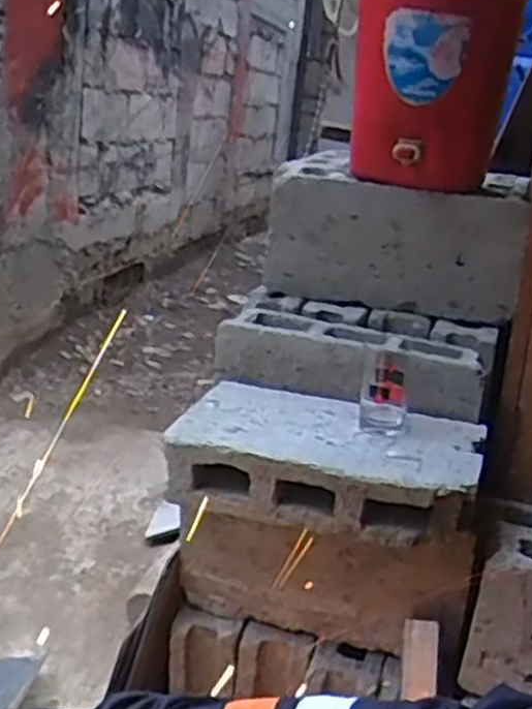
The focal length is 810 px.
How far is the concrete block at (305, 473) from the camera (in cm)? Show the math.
Endpoints: (163, 450), (481, 467)
Real span ~ 42.7 cm
Span in the image = sqrt((481 - 163)**2 + (467 - 450)**2) = 318 px
Depth = focal length * real span / span in the image = 810 * 42.7 / 318 = 108.8 cm
